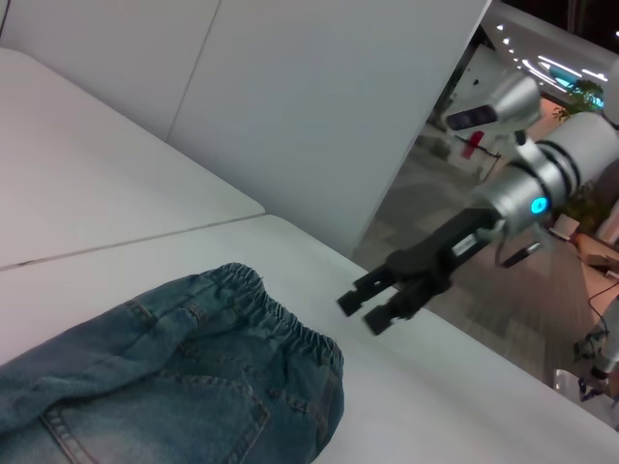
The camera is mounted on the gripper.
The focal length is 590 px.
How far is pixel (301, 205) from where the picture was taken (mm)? ~933 mm
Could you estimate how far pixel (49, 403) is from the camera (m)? ~0.344 m
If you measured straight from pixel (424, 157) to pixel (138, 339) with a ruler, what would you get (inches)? ~245.4 in
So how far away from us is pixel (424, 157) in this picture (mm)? ~6419 mm
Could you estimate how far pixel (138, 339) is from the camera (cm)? ~42.2 cm
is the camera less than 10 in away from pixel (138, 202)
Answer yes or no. No
